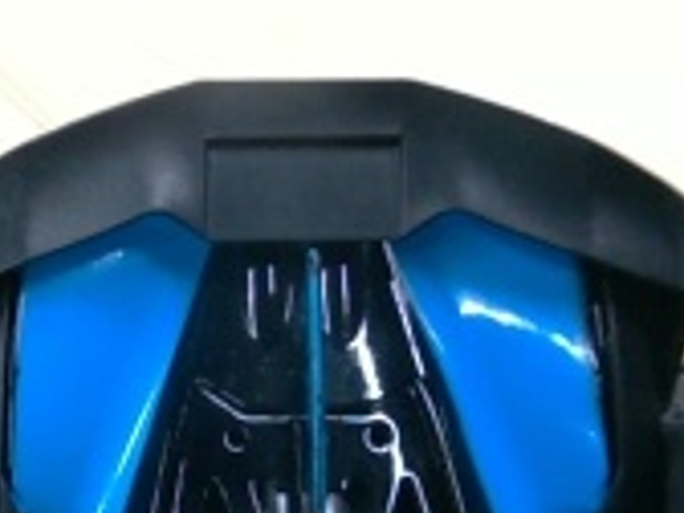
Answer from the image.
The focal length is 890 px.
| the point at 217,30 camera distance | 0.307 m. |
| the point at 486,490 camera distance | 0.076 m. |
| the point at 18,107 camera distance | 0.278 m. |
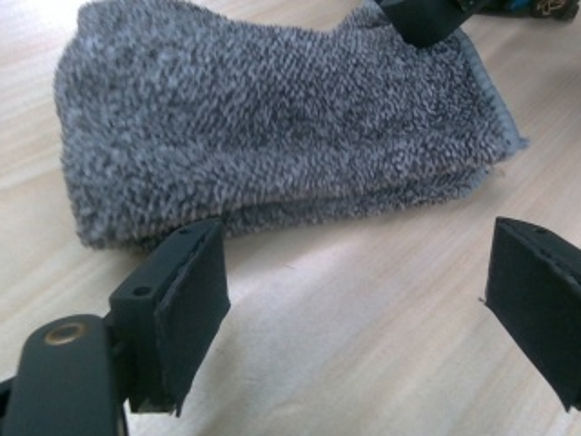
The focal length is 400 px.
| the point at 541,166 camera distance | 0.169 m. |
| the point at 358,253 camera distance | 0.142 m. |
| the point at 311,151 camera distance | 0.127 m. |
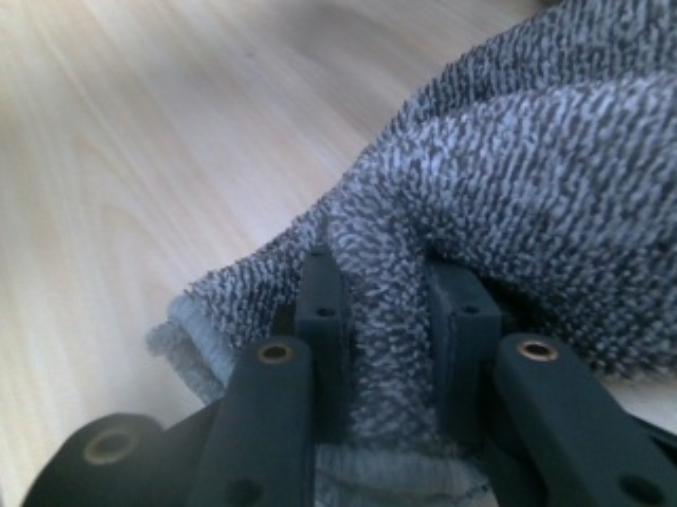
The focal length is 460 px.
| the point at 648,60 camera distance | 0.086 m. |
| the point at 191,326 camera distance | 0.106 m. |
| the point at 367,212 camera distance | 0.095 m. |
